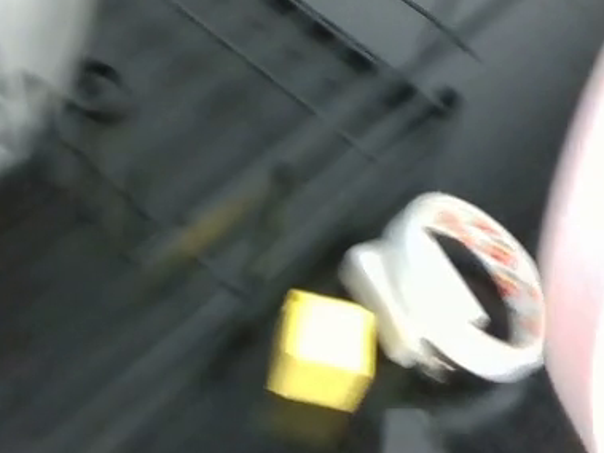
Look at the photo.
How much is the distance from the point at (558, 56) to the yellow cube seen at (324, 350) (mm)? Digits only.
370
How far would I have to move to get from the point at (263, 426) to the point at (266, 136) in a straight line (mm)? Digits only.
203
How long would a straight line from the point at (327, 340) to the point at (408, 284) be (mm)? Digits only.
56
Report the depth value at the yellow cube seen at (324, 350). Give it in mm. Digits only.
463
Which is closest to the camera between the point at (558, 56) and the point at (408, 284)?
point at (408, 284)
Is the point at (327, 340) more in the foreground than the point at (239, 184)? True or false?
true
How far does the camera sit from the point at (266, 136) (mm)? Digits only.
599
